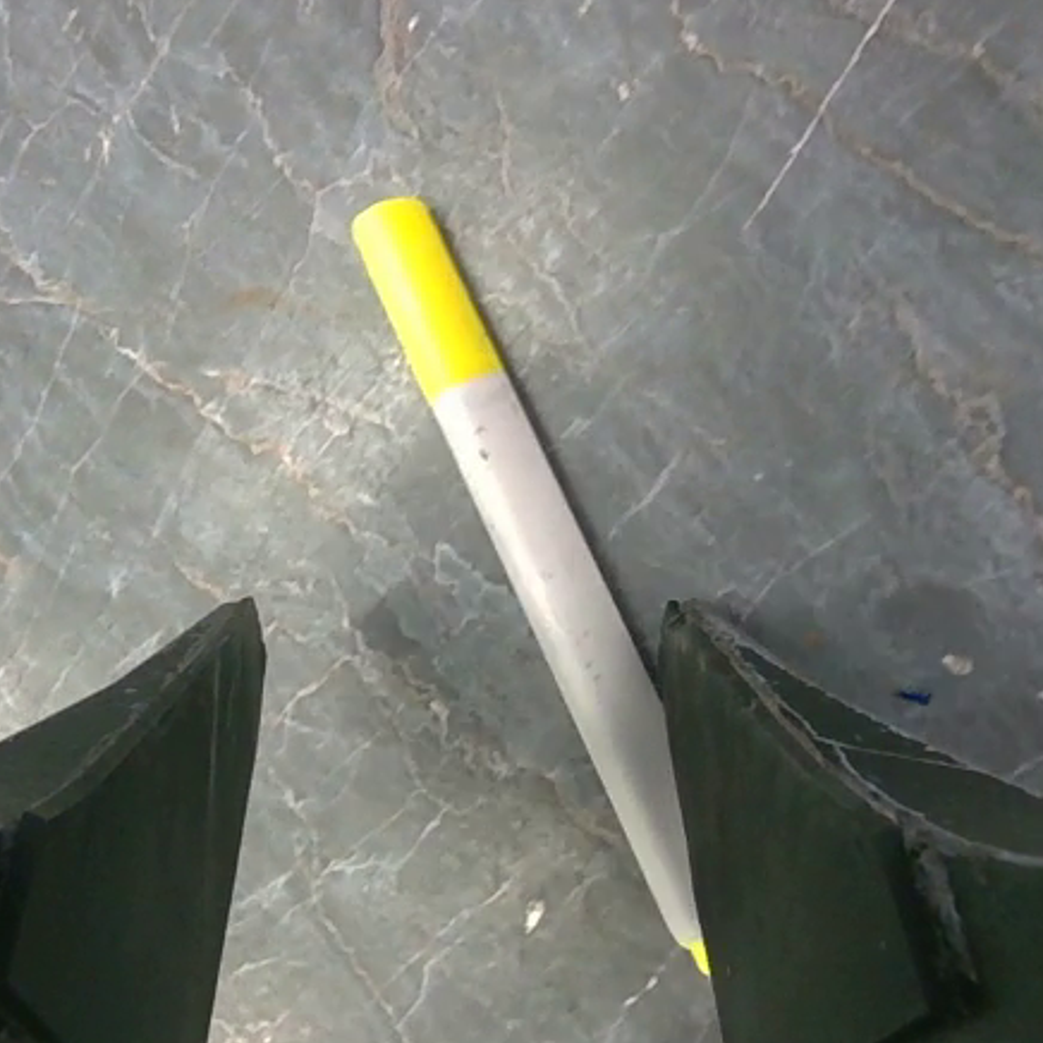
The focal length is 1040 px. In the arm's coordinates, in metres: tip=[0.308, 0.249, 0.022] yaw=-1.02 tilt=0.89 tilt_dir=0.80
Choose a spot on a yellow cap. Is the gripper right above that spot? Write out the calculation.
Yellow cap: at (412, 269)
Going straight down, the gripper lands at: (489, 609)
Gap right in the picture ≈ -0.009 m
Gap up in the picture ≈ 0.052 m
Picture right, in the arm's axes = (cos(yaw), sin(yaw)) = (cos(-1.02), sin(-1.02)) = (0.523, -0.852)
Picture up, in the arm's axes = (-sin(yaw), cos(yaw)) = (0.852, 0.523)
Move = gap right · picture right + gap up · picture up = -0.009 · (0.523, -0.852) + 0.052 · (0.852, 0.523) = (0.040, 0.035) m
New position = tip + move = (0.308, 0.249) + (0.040, 0.035) = (0.348, 0.284) m
Length of the move = √(0.040² + 0.035²) = 0.053 m
Lined up (within 0.02 m)? 0.053 ≥ 0.02, so no
